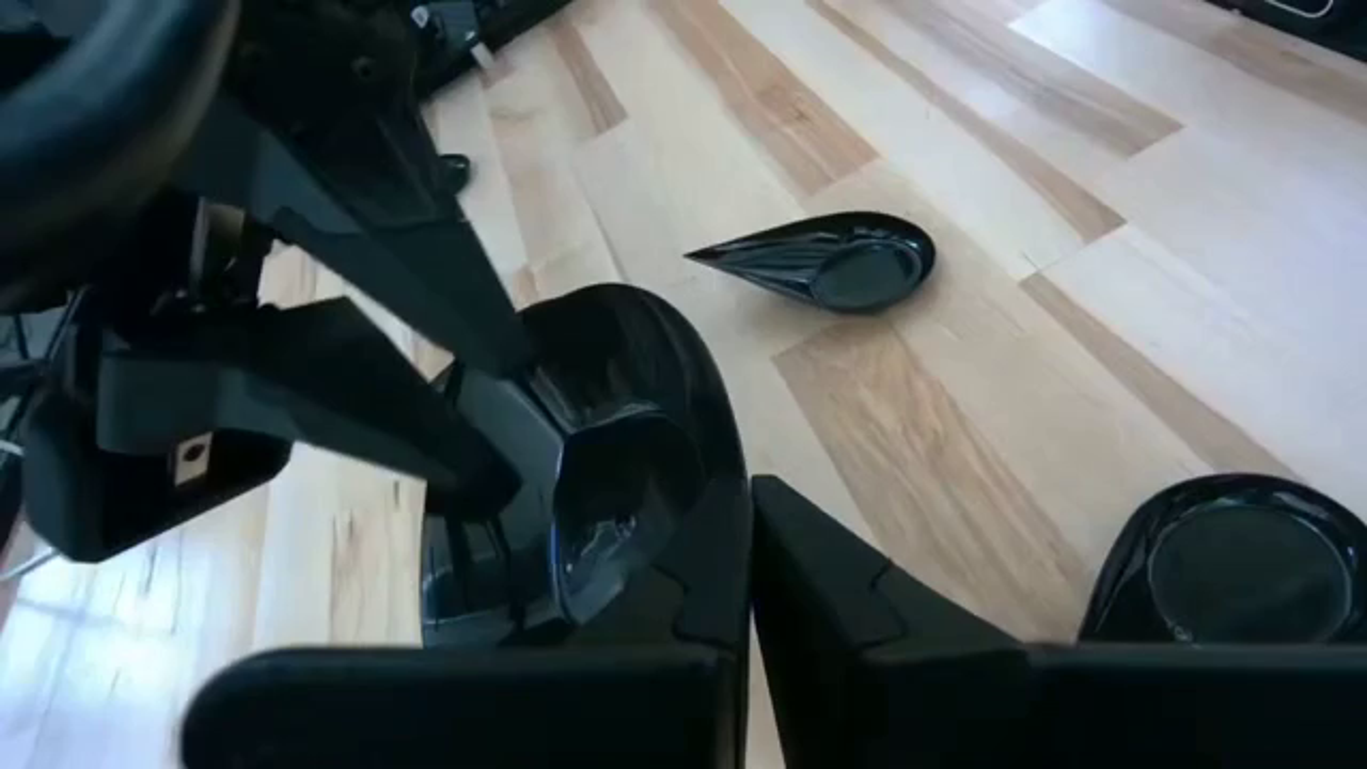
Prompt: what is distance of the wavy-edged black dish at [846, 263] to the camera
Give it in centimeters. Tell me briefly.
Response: From the lens, the wavy-edged black dish at [846, 263] is about 27.8 cm away.

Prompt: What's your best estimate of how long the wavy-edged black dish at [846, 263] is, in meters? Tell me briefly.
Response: The longest measurement of the wavy-edged black dish at [846, 263] is around 0.095 m.

